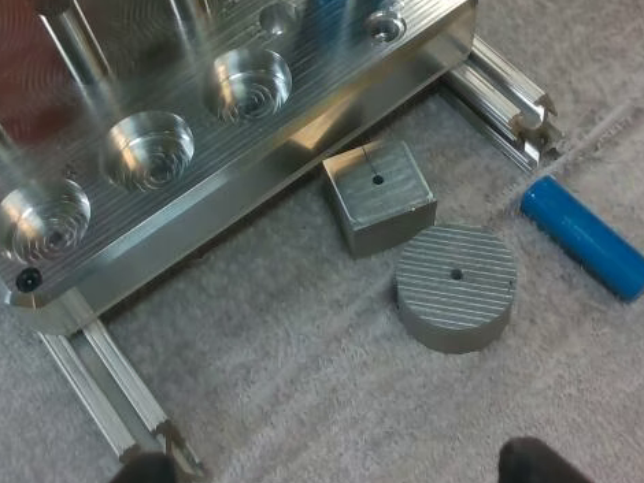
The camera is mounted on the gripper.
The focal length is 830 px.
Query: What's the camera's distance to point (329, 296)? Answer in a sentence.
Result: The depth is 375 mm.
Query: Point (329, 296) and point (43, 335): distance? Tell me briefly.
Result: Around 125 mm, point to point.
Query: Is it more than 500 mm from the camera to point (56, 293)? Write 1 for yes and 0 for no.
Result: 0
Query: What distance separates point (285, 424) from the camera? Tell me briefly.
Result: Around 349 mm.
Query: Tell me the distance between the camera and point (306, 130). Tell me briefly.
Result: Looks like 360 mm.
